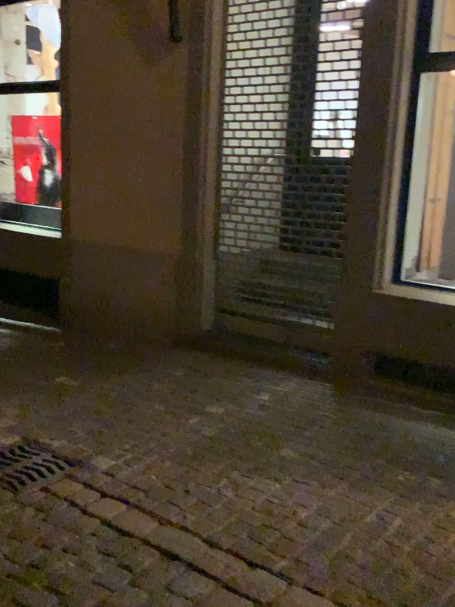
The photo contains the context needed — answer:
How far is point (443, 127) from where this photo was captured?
13.6 ft

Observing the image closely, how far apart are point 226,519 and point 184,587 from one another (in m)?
0.47

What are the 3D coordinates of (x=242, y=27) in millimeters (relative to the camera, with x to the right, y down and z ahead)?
(110, -1971, 4833)

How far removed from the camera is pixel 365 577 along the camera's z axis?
2458 mm

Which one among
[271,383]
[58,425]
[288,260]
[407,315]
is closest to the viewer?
[58,425]

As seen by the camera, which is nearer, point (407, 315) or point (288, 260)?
point (407, 315)

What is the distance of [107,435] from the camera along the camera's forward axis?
12.1ft

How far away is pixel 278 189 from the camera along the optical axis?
4.88m

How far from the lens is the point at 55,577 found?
243cm

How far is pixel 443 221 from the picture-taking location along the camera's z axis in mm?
4240

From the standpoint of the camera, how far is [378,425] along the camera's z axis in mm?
3776

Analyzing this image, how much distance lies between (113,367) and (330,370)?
58.6 inches

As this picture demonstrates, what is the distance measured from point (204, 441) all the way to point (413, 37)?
2687 millimetres

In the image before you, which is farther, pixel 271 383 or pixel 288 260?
pixel 288 260

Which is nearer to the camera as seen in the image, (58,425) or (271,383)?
(58,425)

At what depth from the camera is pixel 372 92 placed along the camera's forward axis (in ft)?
13.6

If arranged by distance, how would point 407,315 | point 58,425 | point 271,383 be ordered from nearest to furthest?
point 58,425 → point 407,315 → point 271,383

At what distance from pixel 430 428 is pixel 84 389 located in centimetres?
209

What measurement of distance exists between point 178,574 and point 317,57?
3.40m

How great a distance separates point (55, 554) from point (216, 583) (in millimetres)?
627

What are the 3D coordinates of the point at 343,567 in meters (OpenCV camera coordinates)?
(0.41, 0.95, 2.51)

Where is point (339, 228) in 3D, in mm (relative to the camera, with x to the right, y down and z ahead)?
(748, -503, 4589)

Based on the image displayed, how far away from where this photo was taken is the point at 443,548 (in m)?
2.64
